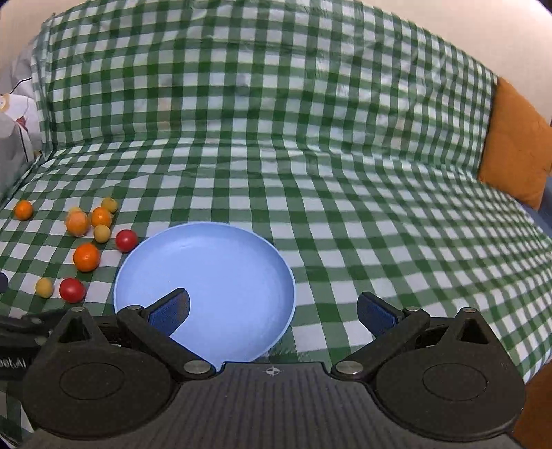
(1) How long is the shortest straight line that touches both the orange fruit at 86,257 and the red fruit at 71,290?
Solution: 1.0 in.
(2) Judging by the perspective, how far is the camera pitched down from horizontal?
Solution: 40°.
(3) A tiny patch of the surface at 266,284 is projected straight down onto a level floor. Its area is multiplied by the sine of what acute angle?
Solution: 87°.
